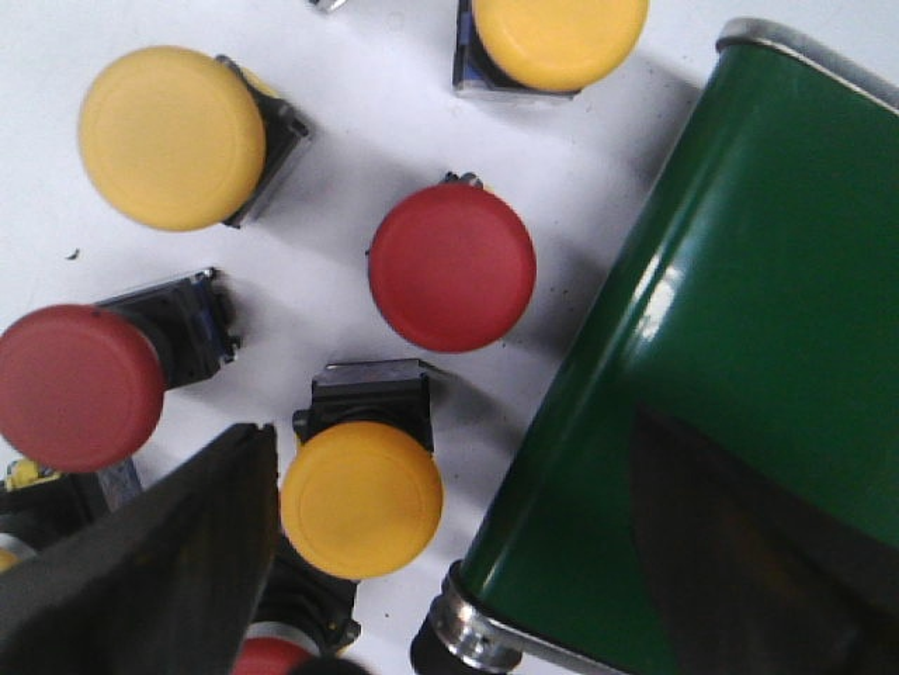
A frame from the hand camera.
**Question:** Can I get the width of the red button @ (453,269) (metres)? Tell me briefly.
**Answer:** The span of the red button @ (453,269) from edge to edge is 0.038 metres.

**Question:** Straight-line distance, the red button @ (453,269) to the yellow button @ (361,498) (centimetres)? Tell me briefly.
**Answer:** Measured in 3D, the distance from the red button @ (453,269) to the yellow button @ (361,498) is 5.8 centimetres.

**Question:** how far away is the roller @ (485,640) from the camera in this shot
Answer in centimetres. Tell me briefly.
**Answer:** The z-distance from the camera to the roller @ (485,640) is 17.5 centimetres.

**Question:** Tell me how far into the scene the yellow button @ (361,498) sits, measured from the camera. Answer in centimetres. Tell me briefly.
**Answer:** The z-distance from the camera to the yellow button @ (361,498) is 16.2 centimetres.

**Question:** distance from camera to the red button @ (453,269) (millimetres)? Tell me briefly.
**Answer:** From the lens, the red button @ (453,269) is about 153 millimetres away.

